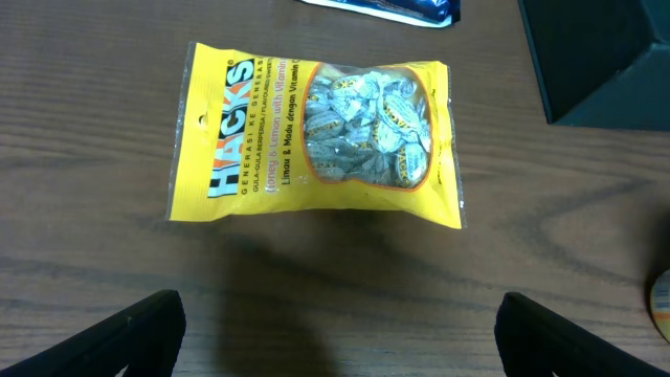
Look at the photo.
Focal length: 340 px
<question>For this image, determine the depth of the spot at <443, 90>. Use centimetres.</question>
<answer>I'd say 21.8 cm.</answer>
<question>Which of the spot at <67, 344> and the spot at <417, 238> is at the greater distance from the camera?</question>
<answer>The spot at <417, 238> lies farther out.</answer>
<question>Which of the spot at <198, 284> and the spot at <632, 155> is at the front, depth-wise?</question>
<answer>the spot at <198, 284></answer>
<question>Give the depth of the spot at <20, 151> relative to the camera. Use centimetres.</question>
<answer>Around 20.4 cm.</answer>
